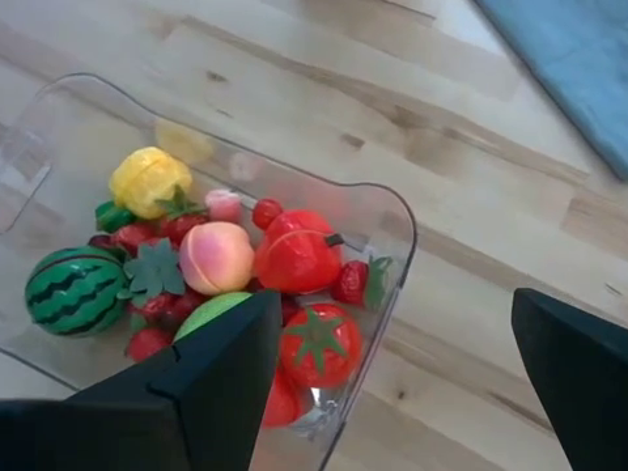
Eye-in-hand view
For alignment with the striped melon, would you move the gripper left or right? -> Going by the photo, left.
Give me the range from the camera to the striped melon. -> Its depth is about 27.3 cm.
